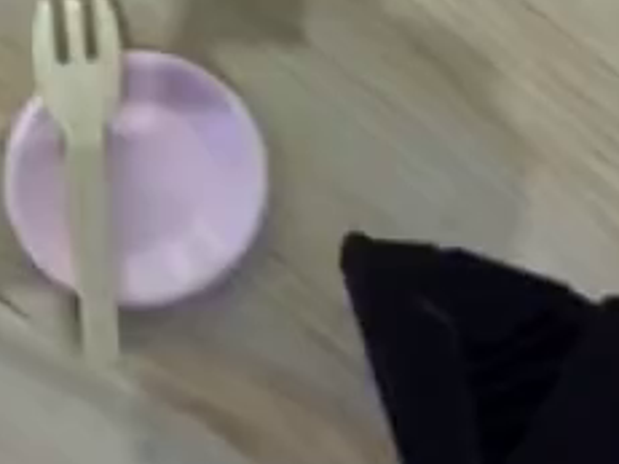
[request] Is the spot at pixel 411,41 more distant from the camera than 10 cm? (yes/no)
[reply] Yes
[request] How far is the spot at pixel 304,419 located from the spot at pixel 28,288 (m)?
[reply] ~0.101 m
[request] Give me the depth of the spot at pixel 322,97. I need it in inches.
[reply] ~12.0 in
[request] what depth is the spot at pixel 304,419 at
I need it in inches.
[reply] ~13.2 in
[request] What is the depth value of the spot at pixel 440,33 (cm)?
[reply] ~30.5 cm
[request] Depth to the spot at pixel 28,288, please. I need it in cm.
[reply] ~30.5 cm
